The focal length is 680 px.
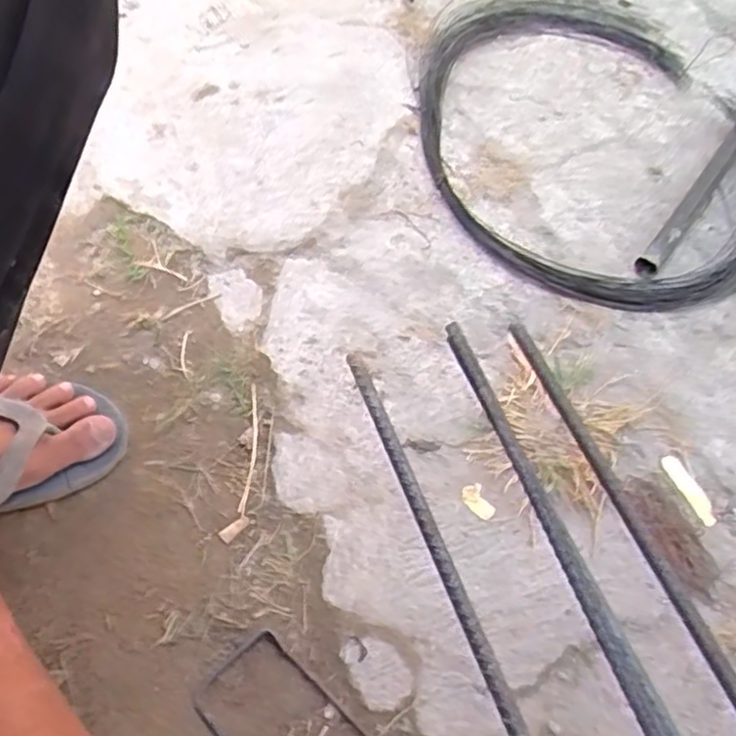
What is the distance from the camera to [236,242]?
2.098 feet

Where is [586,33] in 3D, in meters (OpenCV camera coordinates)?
(0.260, -0.402, 0.888)

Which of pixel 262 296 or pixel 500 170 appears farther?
pixel 500 170

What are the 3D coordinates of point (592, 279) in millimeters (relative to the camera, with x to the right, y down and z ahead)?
(212, -83, 684)

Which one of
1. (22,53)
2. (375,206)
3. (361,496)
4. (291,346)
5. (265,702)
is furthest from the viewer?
(375,206)

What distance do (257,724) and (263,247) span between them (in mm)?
409

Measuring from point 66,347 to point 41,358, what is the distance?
23 millimetres

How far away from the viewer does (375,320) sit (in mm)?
628

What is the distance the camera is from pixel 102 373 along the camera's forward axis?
0.57 meters

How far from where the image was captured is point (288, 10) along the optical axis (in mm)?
816

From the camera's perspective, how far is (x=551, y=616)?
505 millimetres

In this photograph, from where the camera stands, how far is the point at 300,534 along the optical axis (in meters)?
0.52

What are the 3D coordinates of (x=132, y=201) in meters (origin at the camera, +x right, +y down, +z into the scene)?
(-0.228, -0.160, 0.654)

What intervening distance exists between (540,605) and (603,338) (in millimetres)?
263

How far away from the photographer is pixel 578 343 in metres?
0.65

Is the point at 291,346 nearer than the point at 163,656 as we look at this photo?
No

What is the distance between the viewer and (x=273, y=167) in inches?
27.27

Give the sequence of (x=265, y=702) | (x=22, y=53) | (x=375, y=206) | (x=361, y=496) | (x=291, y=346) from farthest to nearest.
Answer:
(x=375, y=206) → (x=291, y=346) → (x=361, y=496) → (x=265, y=702) → (x=22, y=53)

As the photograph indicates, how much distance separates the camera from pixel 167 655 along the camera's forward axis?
46.3 centimetres

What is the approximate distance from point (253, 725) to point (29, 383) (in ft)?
1.05

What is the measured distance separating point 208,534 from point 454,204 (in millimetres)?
409

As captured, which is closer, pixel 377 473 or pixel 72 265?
pixel 377 473

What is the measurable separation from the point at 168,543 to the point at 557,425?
32.9cm
